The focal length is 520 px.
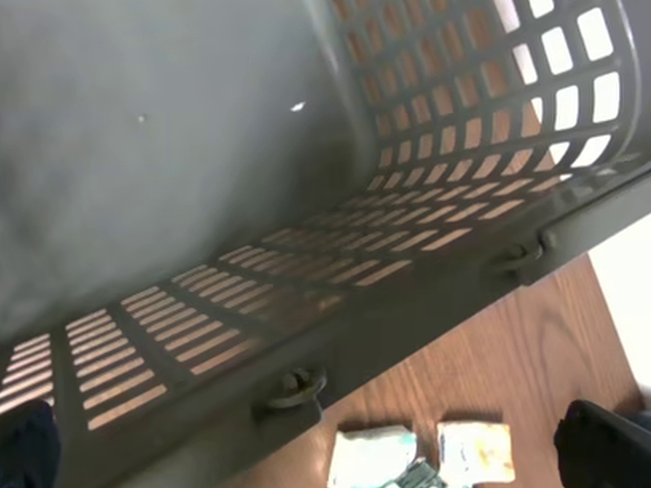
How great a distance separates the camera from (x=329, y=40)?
44.5 cm

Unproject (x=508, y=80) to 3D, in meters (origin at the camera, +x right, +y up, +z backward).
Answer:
(0.116, 0.104, -0.334)

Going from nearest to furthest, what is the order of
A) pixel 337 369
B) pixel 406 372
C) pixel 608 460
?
pixel 608 460, pixel 337 369, pixel 406 372

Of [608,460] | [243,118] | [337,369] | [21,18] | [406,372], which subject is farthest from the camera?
[406,372]

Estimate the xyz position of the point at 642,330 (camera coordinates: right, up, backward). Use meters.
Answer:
(0.370, -0.102, -0.617)

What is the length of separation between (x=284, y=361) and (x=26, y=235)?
0.269 m

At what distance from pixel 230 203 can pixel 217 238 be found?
1.18 inches

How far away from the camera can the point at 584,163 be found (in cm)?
28.6

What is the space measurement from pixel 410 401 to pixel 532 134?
28.0 cm

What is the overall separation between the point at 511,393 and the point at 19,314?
47.2 centimetres

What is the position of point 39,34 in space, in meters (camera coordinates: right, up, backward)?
(-0.198, 0.145, -0.349)

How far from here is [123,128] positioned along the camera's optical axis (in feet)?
1.222

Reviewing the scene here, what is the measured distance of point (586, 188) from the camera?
0.227 metres

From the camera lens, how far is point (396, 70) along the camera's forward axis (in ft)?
1.358

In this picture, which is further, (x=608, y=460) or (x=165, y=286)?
(x=165, y=286)

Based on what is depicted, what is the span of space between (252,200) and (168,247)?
0.078m

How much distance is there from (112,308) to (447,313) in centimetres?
25.0

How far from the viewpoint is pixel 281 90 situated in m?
0.430

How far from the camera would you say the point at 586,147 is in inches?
11.52

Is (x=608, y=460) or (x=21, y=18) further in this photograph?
(x=21, y=18)

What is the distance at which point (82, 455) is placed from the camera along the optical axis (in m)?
0.137

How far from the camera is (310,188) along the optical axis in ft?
1.441
